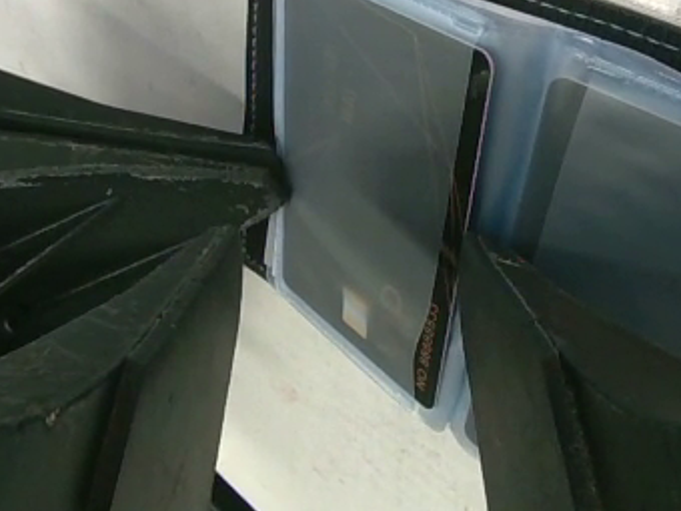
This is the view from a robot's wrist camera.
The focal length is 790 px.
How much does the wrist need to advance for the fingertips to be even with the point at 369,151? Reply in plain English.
To be level with the point at 369,151, the gripper must still advance 0.023 metres.
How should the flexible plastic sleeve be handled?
It should be gripped gently by its edge so that the plastic does not crease or tear.
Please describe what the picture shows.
The picture shows dark gripper fingers around an open holder with clear plastic sleeves, one of which contains a grey card with a black strip, on a pale surface.
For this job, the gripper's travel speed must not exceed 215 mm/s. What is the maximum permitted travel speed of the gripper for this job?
215 mm/s.
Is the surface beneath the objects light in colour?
Yes, the surface beneath the objects is light in colour.
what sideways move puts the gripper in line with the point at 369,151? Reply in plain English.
The lateral shift required before the jaws line up with the point at 369,151 is 0.004 metres to the right.
